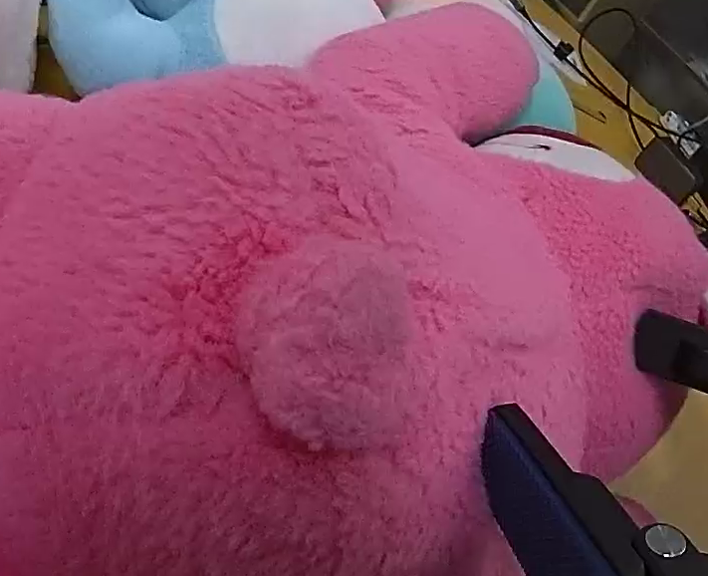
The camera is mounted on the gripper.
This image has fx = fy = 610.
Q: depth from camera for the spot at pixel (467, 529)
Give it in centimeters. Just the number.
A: 10.8
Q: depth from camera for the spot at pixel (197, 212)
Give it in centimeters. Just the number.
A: 9.5
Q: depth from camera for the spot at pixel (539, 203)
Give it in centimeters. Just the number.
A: 18.1
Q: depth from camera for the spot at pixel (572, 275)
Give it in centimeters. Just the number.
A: 17.3
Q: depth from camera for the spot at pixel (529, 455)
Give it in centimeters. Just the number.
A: 9.9
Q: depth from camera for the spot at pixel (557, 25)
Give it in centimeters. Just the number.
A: 81.0
